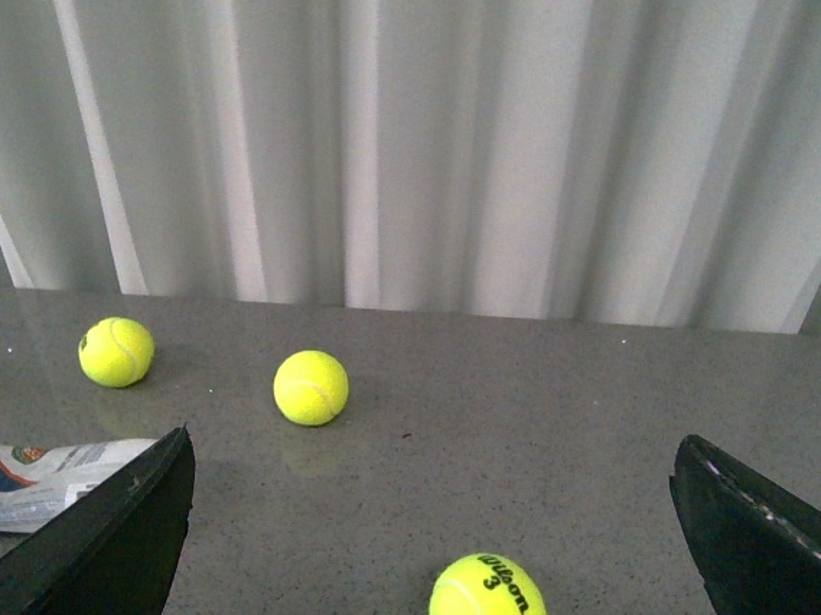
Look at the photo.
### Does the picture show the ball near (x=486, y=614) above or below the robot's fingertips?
In the picture, the ball near (x=486, y=614) is below the robot's fingertips.

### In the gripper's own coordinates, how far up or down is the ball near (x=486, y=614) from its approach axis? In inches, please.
It's 8.9 in down in the gripper's frame.

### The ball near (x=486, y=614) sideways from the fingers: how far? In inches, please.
Looks like 2.0 in to the right.

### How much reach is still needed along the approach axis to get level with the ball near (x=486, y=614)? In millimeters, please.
About 113 mm.

